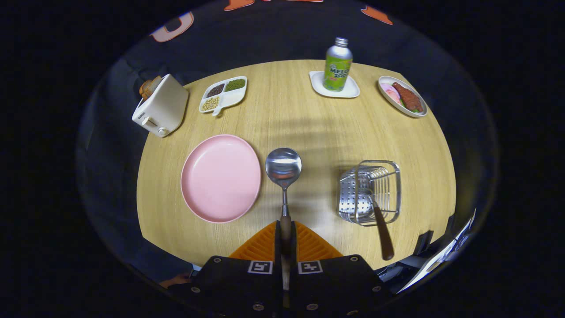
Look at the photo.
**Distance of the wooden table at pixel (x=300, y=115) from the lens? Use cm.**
34.1 cm.

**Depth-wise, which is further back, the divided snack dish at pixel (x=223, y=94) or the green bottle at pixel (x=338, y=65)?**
The divided snack dish.

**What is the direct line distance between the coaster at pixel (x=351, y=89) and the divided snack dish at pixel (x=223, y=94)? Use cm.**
40.5 cm.

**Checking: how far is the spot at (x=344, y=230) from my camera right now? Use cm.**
24.6 cm.

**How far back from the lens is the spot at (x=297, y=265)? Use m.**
0.063 m.

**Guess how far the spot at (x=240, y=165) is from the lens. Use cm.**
30.1 cm.

